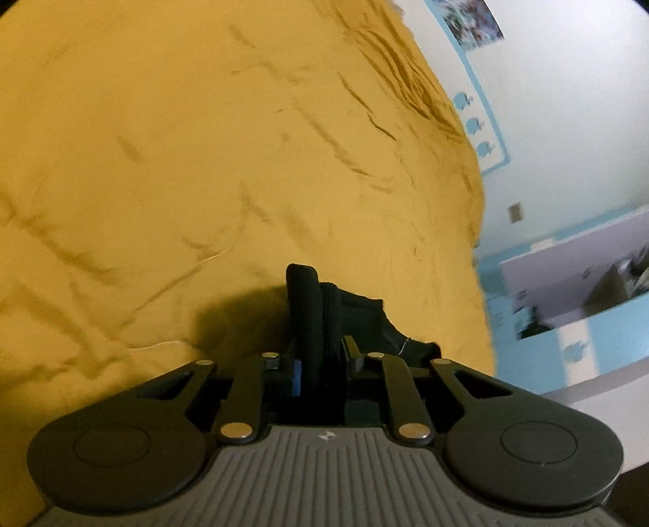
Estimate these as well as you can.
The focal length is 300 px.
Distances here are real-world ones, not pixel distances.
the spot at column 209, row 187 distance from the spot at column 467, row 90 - 1.766m
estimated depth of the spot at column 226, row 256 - 0.197m
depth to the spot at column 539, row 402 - 0.061m
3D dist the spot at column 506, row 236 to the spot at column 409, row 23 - 1.693m
